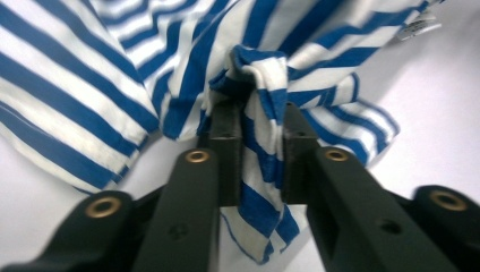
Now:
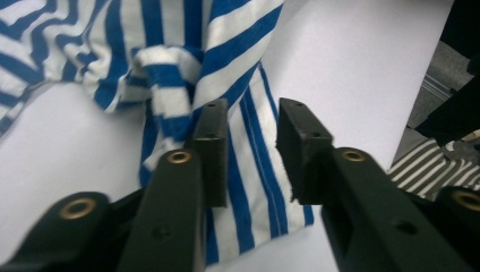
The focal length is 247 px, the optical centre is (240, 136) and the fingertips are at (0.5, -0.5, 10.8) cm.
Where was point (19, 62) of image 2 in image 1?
[142, 108]
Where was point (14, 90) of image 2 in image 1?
[134, 138]
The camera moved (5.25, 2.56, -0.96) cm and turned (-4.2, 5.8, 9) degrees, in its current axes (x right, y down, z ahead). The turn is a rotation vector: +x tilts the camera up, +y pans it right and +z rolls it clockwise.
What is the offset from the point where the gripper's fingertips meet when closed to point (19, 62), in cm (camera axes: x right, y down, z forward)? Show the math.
Match in image 1: (142, 108)
Lens distortion: small
With the camera's turn undone = (142, 108) rotated by (4.2, -5.8, -9) degrees = (106, 106)
Shift in x = 106 - 19 = 87 px
Pixels from centre = 106 - 240 = -134 px
Depth = (focal length × move right - pixels from centre × move ahead) / shift = (247 × 5.25 - (-134) × (-0.96)) / 87 = (1296.75 - 128.64) / 87 = 1168.11 / 87 = 13.4 cm
Right of the camera = (x - centre x) × depth / focal length = (19 - 240) × 13.4 / 247 = -12.0 cm
Down from the camera = (y - centre y) × depth / focal length = (62 - 136) × 13.4 / 247 = -4.0 cm
From the fingertips = (right, down, depth) - fingertips = (-12.0, -4.0, 13.4) - (0.5, -0.5, 10.8) = (-12.5, -3.5, 2.6) cm
Between the fingers? no
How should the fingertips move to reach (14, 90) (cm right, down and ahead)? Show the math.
Match in image 1: (134, 138)
Lens distortion: small
With the camera's turn undone = (134, 138) rotated by (4.2, -5.8, -9) degrees = (103, 139)
Shift in x = 103 - 14 = 89 px
Pixels from centre = 103 - 240 = -137 px
Depth = (focal length × move right - pixels from centre × move ahead) / shift = (247 × 5.25 - (-137) × (-0.96)) / 89 = (1296.75 - 131.52) / 89 = 1165.23 / 89 = 13.1 cm
Right of the camera = (x - centre x) × depth / focal length = (14 - 240) × 13.1 / 247 = -12.0 cm
Down from the camera = (y - centre y) × depth / focal length = (90 - 136) × 13.1 / 247 = -2.4 cm
From the fingertips = (right, down, depth) - fingertips = (-12.0, -2.4, 13.1) - (0.5, -0.5, 10.8) = (-12.5, -1.9, 2.3) cm
Between the fingers? no
